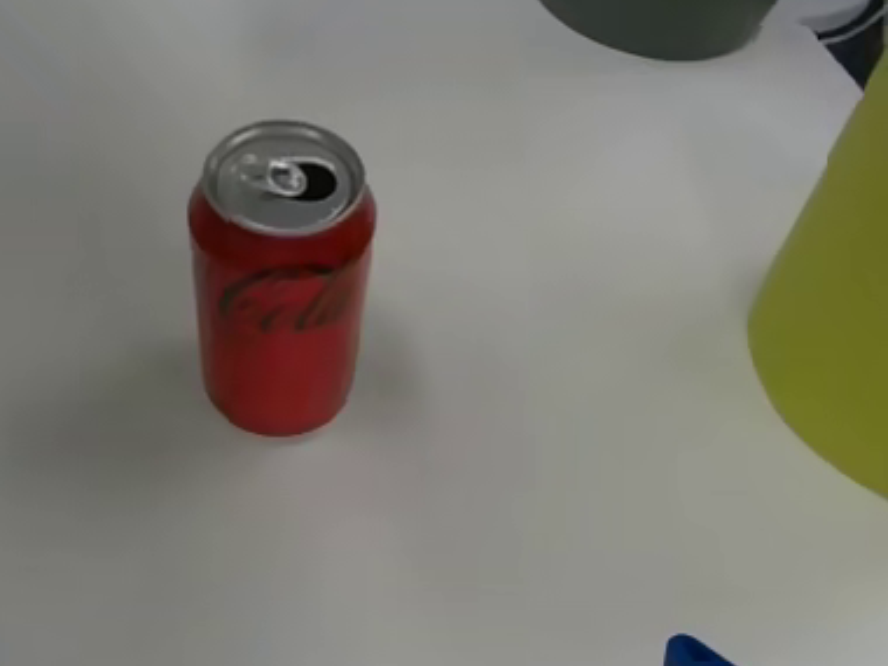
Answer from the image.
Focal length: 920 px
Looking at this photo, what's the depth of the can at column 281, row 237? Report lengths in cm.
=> That's 29.5 centimetres.
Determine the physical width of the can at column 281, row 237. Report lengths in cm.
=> Maybe 6.0 centimetres.
